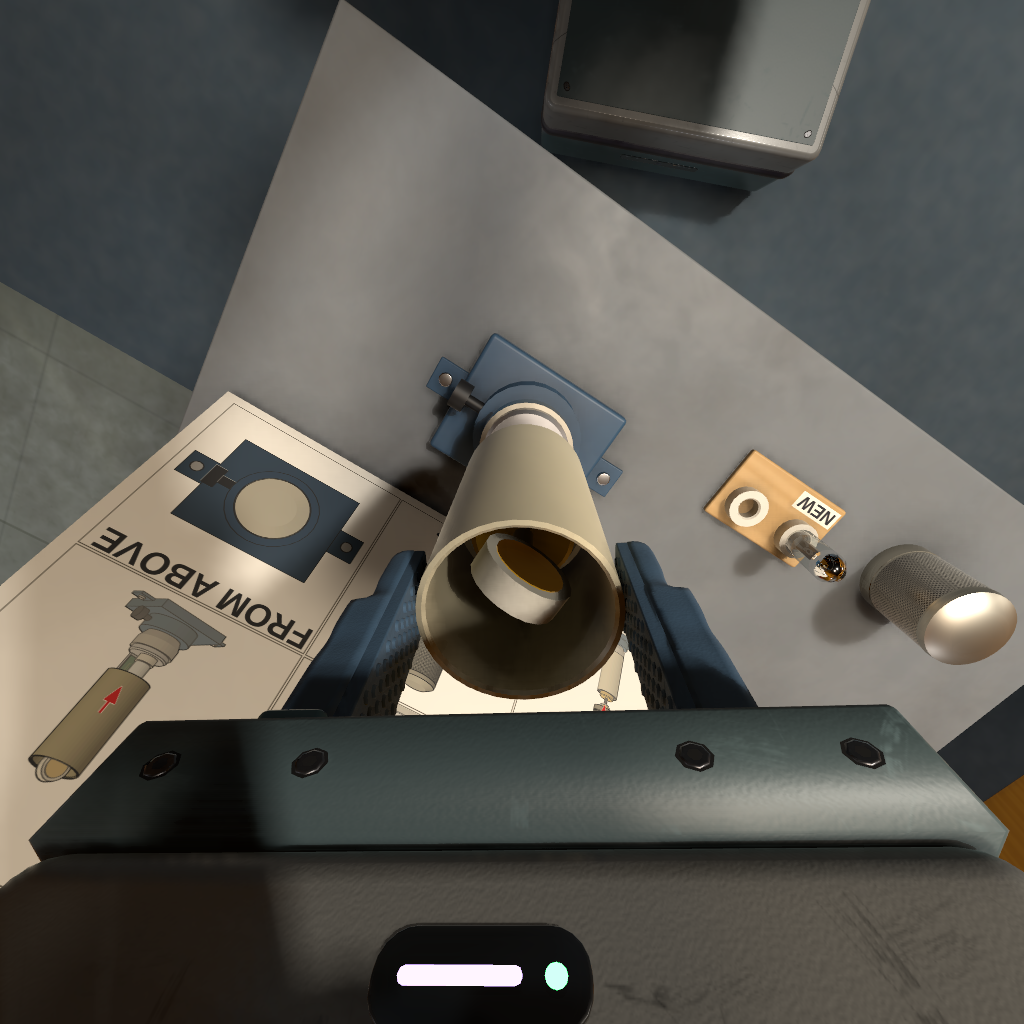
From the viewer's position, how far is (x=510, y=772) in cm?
6.4

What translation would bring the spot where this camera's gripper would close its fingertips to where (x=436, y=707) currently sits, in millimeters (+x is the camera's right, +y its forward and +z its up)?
(-50, 153, -102)

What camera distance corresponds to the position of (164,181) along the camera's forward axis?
3.399ft

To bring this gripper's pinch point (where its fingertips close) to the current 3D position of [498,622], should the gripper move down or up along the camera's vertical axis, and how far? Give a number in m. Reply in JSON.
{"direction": "down", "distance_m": 0.020}

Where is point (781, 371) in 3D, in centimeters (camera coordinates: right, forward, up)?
(18.5, 34.8, 9.6)

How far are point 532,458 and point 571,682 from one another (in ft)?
0.26

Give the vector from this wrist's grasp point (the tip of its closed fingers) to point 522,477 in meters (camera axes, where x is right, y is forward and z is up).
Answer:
(0.001, 0.002, 0.031)

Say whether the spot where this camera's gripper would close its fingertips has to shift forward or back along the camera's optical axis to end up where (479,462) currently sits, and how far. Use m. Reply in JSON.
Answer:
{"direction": "forward", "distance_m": 0.040}

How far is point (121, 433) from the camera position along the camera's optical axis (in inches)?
48.68

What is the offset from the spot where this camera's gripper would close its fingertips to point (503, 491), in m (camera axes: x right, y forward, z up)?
(-0.005, -0.010, 0.026)

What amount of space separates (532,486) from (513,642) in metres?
0.06

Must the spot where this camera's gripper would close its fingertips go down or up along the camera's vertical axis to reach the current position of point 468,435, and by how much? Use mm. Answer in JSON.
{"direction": "up", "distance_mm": 74}

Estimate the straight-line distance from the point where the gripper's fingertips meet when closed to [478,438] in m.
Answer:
0.19

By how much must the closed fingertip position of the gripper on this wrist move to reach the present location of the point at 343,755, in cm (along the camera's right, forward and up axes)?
(-2.6, -9.4, -1.3)

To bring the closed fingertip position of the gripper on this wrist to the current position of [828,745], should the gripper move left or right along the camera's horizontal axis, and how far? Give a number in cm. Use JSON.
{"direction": "right", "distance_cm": 3.8}

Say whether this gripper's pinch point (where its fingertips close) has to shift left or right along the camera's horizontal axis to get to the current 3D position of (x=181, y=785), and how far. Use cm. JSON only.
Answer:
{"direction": "left", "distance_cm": 4.6}

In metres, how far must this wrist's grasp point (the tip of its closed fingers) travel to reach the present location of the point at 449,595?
0.03

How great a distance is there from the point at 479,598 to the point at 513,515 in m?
0.07

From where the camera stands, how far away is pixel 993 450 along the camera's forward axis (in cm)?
117.7

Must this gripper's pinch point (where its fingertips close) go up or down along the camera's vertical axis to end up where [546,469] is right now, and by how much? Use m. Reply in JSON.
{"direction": "up", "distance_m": 0.035}
